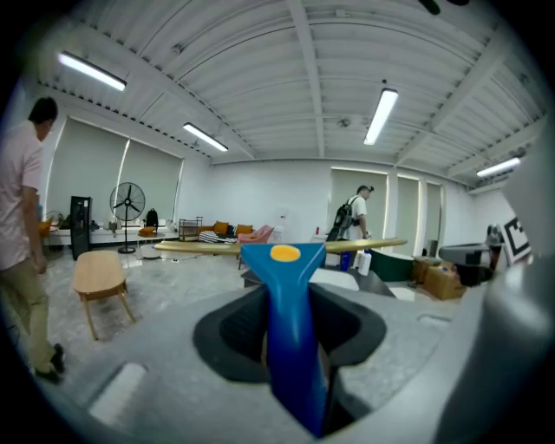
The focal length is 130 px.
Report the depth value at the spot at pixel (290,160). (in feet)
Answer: About 11.0ft
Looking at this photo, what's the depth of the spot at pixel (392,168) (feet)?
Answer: About 8.7ft
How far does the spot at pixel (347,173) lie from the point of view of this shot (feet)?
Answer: About 10.0ft
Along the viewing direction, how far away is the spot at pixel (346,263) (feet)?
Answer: About 2.8ft
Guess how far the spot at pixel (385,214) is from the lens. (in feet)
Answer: About 9.2ft
